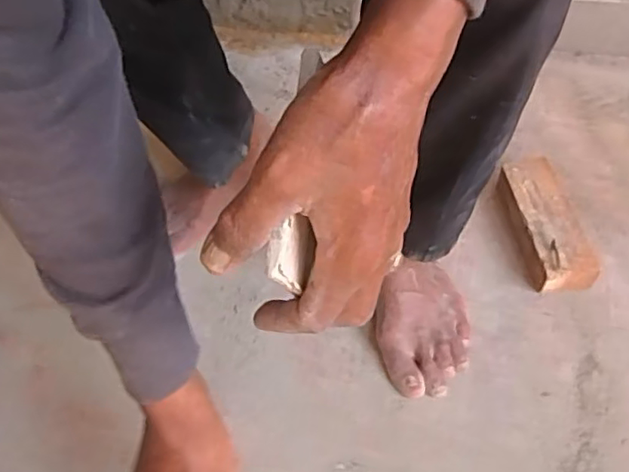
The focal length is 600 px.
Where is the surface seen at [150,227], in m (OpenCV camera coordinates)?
(-0.095, -0.005, 0.347)

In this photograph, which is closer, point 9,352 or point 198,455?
point 198,455

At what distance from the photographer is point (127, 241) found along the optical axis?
0.332 meters

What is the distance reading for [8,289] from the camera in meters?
0.701

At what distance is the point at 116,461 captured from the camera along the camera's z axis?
563 mm

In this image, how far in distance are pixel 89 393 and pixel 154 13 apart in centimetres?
37.9

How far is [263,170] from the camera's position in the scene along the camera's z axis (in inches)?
9.60

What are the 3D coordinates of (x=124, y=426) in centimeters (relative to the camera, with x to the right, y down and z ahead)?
(-18.5, 18.5, 58.0)

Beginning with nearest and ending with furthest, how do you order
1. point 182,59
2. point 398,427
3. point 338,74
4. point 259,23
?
1. point 338,74
2. point 182,59
3. point 398,427
4. point 259,23

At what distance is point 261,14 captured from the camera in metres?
0.997

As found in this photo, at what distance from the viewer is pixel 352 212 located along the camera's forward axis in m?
0.254

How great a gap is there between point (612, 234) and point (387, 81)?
1.816ft

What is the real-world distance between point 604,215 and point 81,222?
616 millimetres

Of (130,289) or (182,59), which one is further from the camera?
(182,59)

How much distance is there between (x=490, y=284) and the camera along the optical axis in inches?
26.17

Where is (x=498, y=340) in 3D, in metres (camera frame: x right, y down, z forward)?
(0.191, 0.109, 0.622)

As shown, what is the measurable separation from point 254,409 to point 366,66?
432 mm

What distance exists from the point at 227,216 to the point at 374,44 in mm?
94

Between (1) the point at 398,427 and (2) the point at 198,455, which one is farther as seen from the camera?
(1) the point at 398,427

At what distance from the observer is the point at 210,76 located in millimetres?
575

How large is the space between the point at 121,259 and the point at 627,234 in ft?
1.924

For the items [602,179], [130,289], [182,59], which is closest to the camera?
[130,289]

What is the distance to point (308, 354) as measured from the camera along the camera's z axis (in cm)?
62.6
